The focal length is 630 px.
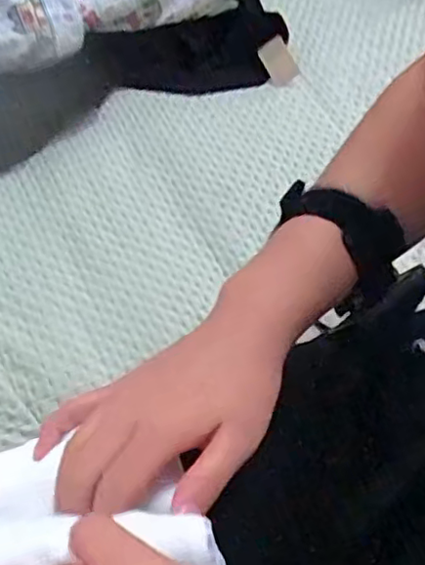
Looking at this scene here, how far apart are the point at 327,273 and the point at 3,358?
0.290m

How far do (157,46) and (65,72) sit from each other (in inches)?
4.55

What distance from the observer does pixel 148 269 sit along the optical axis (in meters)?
0.605

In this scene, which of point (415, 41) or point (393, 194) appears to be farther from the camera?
point (415, 41)

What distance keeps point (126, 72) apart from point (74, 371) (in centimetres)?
39.6

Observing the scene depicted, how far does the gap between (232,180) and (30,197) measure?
21.1cm

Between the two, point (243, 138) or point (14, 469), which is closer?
point (14, 469)

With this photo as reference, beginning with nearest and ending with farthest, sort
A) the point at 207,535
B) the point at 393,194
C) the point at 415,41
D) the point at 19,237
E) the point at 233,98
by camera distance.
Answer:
1. the point at 207,535
2. the point at 393,194
3. the point at 19,237
4. the point at 233,98
5. the point at 415,41

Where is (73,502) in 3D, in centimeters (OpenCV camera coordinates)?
(-7.2, 11.4, 31.2)

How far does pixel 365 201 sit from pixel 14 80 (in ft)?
1.457

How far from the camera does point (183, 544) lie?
0.266 m

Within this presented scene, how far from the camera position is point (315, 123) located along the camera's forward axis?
29.87 inches

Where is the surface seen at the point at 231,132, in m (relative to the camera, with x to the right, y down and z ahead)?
(0.017, -0.164, 0.722)

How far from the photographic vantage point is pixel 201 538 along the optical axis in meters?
0.267

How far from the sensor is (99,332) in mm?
555

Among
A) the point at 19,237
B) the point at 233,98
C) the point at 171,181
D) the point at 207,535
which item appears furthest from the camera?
the point at 233,98

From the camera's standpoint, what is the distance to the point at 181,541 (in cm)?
26.7

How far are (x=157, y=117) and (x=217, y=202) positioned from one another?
13.6cm

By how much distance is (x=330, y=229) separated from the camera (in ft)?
1.251

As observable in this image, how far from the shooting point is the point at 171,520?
276 mm

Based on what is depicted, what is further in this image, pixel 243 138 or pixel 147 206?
pixel 243 138

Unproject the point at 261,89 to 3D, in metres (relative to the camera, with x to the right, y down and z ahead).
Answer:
(0.053, -0.222, 0.767)

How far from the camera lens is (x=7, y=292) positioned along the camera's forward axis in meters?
0.558
